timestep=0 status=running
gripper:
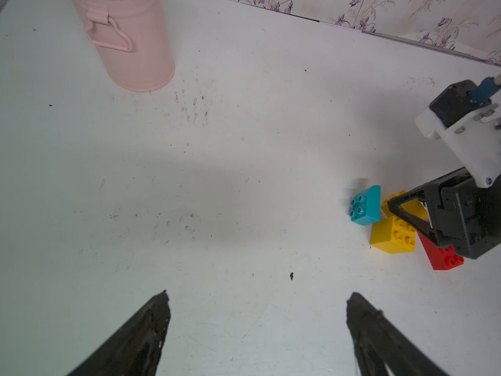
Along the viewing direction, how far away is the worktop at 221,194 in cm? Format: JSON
{"result_cm": 27.6}
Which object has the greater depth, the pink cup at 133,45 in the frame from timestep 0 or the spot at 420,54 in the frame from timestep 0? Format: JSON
{"result": "spot at 420,54 in the frame from timestep 0"}
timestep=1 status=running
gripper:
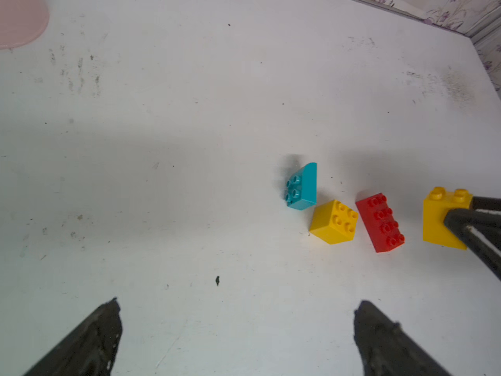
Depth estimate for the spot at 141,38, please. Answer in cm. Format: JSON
{"result_cm": 30.9}
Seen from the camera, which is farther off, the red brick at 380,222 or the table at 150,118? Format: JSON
{"result": "red brick"}
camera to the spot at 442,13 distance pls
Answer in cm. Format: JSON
{"result_cm": 63.7}
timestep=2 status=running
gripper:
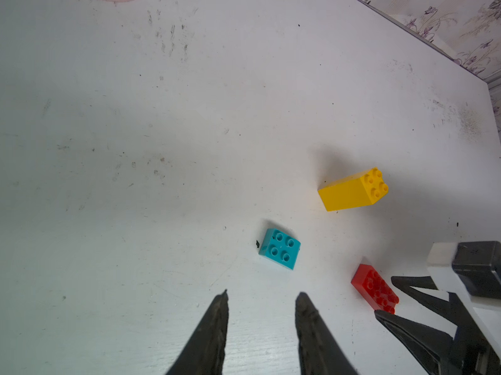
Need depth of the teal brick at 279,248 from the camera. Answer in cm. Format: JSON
{"result_cm": 24.4}
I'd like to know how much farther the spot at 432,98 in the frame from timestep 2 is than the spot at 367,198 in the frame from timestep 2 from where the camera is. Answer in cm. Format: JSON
{"result_cm": 22.6}
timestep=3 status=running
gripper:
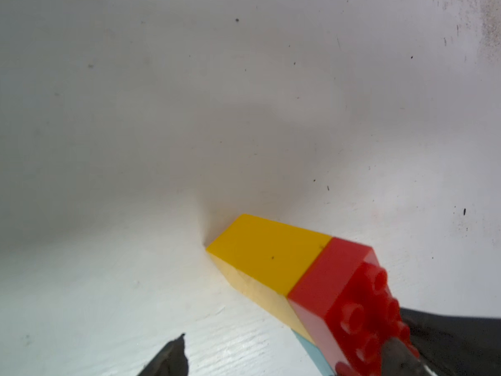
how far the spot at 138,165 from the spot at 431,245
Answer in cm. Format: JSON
{"result_cm": 30.6}
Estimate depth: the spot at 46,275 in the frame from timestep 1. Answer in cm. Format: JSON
{"result_cm": 21.4}
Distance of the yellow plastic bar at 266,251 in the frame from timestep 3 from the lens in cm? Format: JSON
{"result_cm": 13.9}
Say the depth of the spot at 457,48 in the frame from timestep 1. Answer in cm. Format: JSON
{"result_cm": 61.9}
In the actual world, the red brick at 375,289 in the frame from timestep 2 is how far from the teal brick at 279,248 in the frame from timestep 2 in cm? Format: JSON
{"result_cm": 15.4}
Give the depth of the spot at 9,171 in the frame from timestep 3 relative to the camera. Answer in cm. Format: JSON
{"result_cm": 13.5}
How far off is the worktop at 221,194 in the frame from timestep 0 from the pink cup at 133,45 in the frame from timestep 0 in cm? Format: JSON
{"result_cm": 19.2}
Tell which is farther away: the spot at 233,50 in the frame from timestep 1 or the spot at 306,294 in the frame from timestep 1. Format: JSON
{"result": "spot at 233,50 in the frame from timestep 1"}
